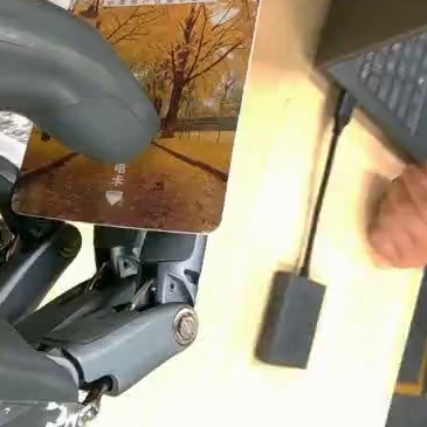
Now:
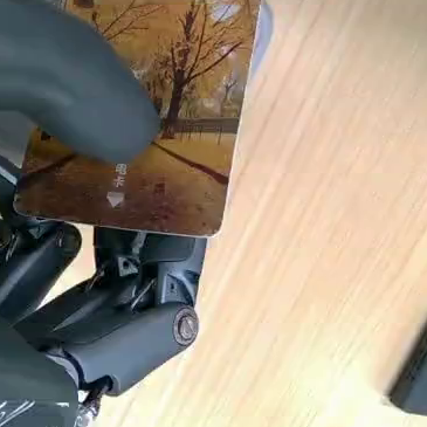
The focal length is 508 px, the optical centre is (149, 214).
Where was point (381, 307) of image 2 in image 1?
[233, 273]
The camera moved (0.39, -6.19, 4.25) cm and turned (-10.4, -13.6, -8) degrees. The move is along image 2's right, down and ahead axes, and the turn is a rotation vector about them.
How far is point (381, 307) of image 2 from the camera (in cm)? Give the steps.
Match in image 1: (233, 273)
Lens distortion: small
With the camera's turn undone = (233, 273) rotated by (10.4, 13.6, 8) degrees = (360, 202)
Disparity in y = 202 - 307 = -105 px
Pixels from centre = 202 - 214 = -12 px
Depth = (focal length × move down - pixels from centre × move ahead) / disparity = (508 × (-6.19) - (-12) × 4.25) / (-105) = (-3144.52 - (-51)) / (-105) = -3093.52 / (-105) = 29.5 cm
